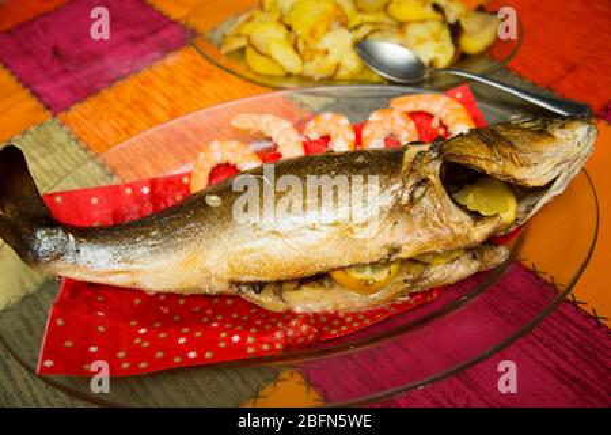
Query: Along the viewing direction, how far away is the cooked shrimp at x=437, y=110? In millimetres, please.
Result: Looking through the camera, the cooked shrimp at x=437, y=110 is about 708 mm away.
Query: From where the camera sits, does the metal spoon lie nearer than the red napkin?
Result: no
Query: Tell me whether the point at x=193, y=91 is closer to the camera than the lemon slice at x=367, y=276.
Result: no
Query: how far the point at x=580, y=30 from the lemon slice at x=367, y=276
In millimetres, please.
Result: The Euclidean distance from the point at x=580, y=30 to the lemon slice at x=367, y=276 measures 392 mm.
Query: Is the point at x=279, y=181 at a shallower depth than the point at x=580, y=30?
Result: yes
